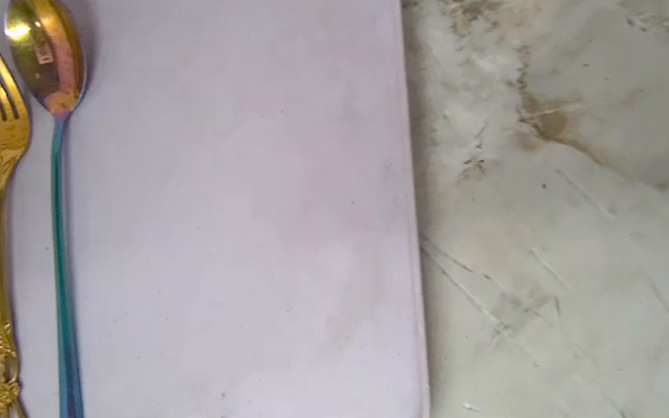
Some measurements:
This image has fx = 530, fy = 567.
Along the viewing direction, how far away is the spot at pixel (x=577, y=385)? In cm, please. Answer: 20.3 centimetres.
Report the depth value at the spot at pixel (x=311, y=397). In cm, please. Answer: 23.6 centimetres.
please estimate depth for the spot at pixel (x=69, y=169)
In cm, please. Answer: 28.7 centimetres.
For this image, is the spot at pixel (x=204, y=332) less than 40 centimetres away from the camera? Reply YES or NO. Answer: YES.
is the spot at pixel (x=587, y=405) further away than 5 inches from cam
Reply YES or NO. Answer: YES.
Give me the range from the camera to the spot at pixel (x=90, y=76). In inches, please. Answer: 11.4 inches.
